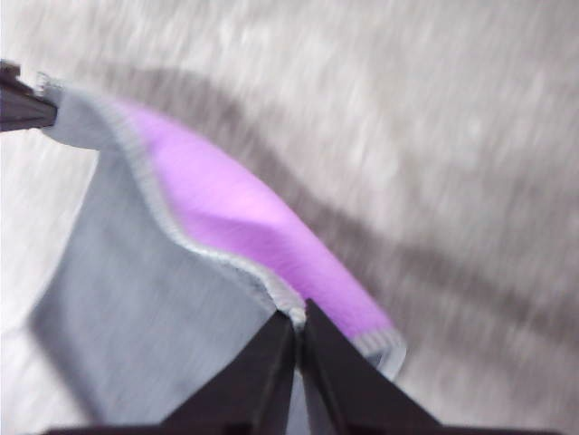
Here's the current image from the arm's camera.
[INFO] the table seen at (x=434, y=137) compared to the cloth seen at (x=145, y=299), nearer: The table
[INFO] the cloth seen at (x=145, y=299) distance from the table seen at (x=434, y=137): 177 mm
[INFO] depth reading for the surface at (x=367, y=280): 144 mm
[INFO] farthest of the surface at (x=149, y=48) and the surface at (x=193, y=398): The surface at (x=149, y=48)
[INFO] the surface at (x=275, y=203) camera distance: 159 mm
[INFO] distance between the surface at (x=394, y=255) and the surface at (x=193, y=398): 85 mm
[INFO] direct distance the surface at (x=386, y=305)–the surface at (x=367, y=280): 11 mm
[INFO] closest to lens, the surface at (x=154, y=139) or the surface at (x=386, y=305): The surface at (x=386, y=305)
